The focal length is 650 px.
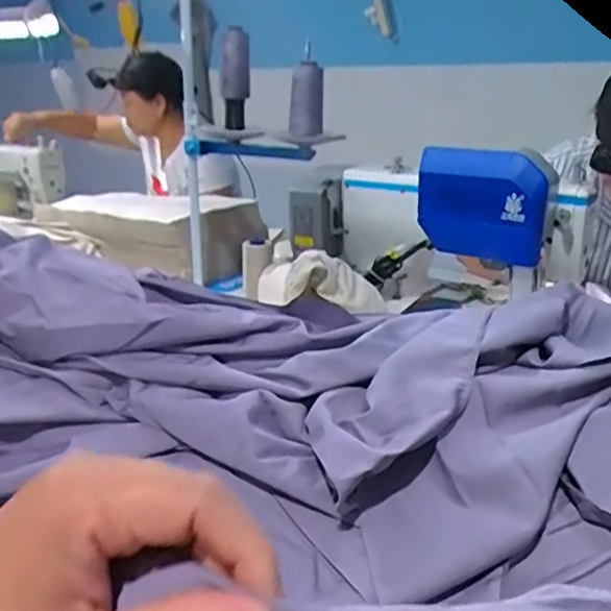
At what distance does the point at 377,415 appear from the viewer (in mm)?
473

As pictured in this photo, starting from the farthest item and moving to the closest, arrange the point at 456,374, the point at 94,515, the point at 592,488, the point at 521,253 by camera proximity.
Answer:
the point at 521,253, the point at 456,374, the point at 592,488, the point at 94,515

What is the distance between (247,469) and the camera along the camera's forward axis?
0.477 meters

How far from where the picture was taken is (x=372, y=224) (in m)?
1.280

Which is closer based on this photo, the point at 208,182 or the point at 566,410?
the point at 566,410

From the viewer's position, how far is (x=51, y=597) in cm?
18.1

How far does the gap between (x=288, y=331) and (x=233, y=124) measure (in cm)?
65.3

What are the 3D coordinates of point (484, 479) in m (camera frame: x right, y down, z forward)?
(0.124, 0.120, 0.450)

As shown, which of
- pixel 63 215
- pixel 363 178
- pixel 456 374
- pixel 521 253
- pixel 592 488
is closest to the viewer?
pixel 592 488

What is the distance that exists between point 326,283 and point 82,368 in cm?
57.9

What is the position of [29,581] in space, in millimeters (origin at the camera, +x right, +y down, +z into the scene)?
(-76, 76, 179)

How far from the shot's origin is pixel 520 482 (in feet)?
1.445

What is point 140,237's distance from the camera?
4.327 feet

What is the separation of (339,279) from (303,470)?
63.1cm

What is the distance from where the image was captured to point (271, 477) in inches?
18.55

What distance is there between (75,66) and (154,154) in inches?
16.35

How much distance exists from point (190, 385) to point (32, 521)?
345mm

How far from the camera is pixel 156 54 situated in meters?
2.132

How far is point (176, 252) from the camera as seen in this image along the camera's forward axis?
4.423 ft

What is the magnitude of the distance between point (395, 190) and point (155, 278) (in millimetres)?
669

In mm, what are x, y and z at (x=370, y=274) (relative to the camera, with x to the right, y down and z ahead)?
(116, -55, 1156)

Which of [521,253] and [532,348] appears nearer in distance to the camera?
[532,348]

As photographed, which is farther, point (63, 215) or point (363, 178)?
point (63, 215)
